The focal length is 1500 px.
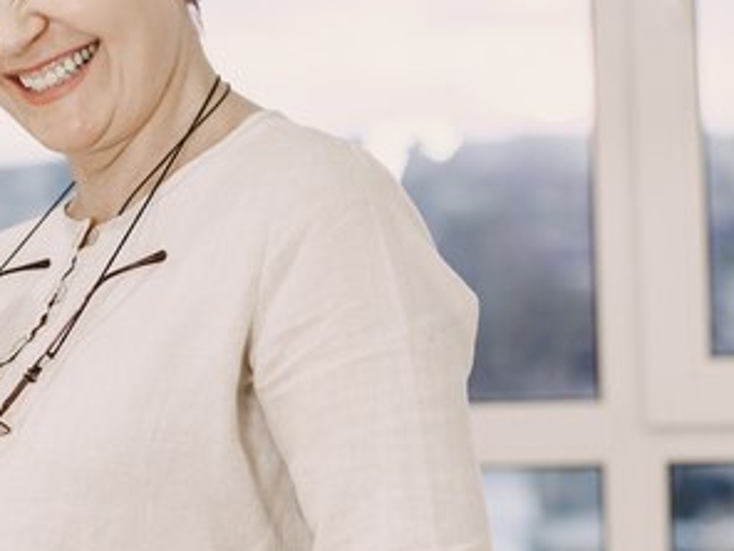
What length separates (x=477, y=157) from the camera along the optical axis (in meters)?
2.31

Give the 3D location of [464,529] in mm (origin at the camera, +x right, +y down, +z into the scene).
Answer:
(58, 151, 899)

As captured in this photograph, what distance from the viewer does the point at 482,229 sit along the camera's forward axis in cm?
232

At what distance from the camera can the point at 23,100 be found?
1.08 meters

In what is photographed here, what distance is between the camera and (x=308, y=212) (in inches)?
37.4

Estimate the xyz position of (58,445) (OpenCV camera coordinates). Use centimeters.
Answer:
(-20, 11, 96)

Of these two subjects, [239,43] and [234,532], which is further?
[239,43]

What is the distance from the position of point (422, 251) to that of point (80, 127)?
0.91 ft

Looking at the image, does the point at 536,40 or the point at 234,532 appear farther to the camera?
the point at 536,40

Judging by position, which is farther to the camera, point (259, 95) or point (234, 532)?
point (259, 95)

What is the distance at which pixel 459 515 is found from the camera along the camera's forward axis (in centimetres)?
90

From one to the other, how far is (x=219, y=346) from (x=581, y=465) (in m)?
1.42

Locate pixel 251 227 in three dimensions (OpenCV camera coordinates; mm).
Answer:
(-74, -31, 967)

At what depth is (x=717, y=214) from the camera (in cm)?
229

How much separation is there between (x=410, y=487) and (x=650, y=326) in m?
1.41

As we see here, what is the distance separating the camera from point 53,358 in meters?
1.02

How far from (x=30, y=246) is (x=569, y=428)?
122cm

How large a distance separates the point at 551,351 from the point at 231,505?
1394 millimetres

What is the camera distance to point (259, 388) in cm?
94

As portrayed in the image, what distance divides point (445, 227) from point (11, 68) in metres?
1.31

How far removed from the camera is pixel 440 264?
979 millimetres
